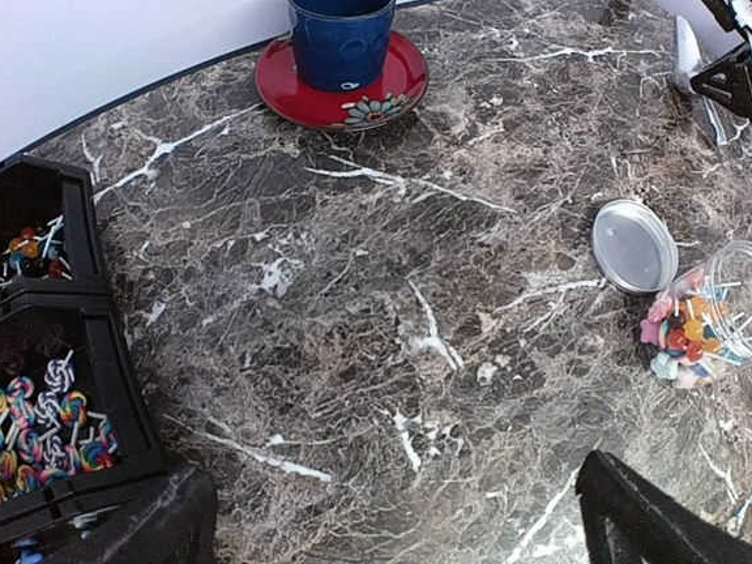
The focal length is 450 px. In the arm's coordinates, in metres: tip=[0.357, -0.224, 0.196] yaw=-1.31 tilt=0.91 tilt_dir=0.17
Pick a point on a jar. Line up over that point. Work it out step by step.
Jar: pixel (722, 321)
Spot straight below the gripper: (365, 480)
Error right in the image ≈ 0.211 m
Error up in the image ≈ 0.068 m
Image right, in the arm's axes = (cos(yaw), sin(yaw)) = (cos(-1.31), sin(-1.31)) = (0.258, -0.966)
Image up, in the arm's axes = (-sin(yaw), cos(yaw)) = (0.966, 0.258)
Move = error right * image right + error up * image up = 0.211 * (0.258, -0.966) + 0.068 * (0.966, 0.258) = (0.120, -0.186) m
Goal = tip + move = (0.357, -0.224) + (0.120, -0.186) = (0.477, -0.410) m
Distance to move = sqrt(0.120^2 + (-0.186)^2) = 0.221 m
Lined up before the move (within 0.02 m)? 0.221 >= 0.02, so no
